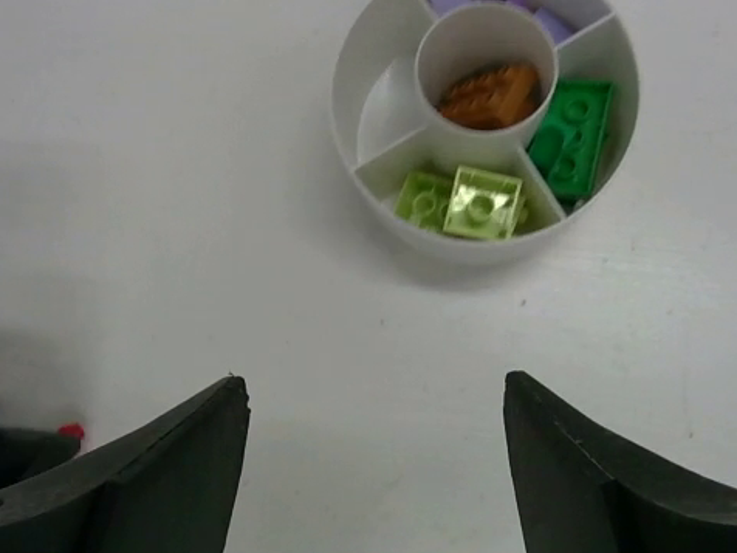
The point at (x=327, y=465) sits 37.3 cm from the camera.
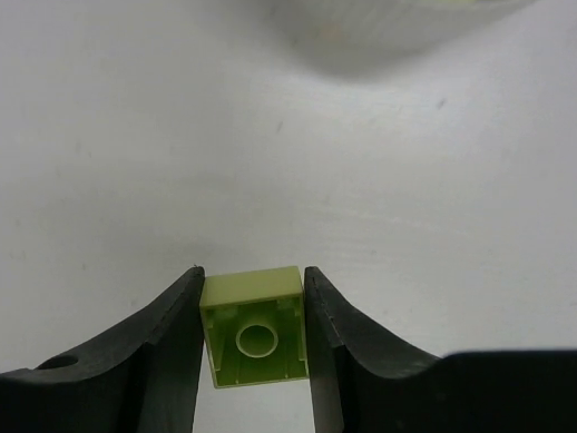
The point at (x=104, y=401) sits 5.5 cm from the camera.
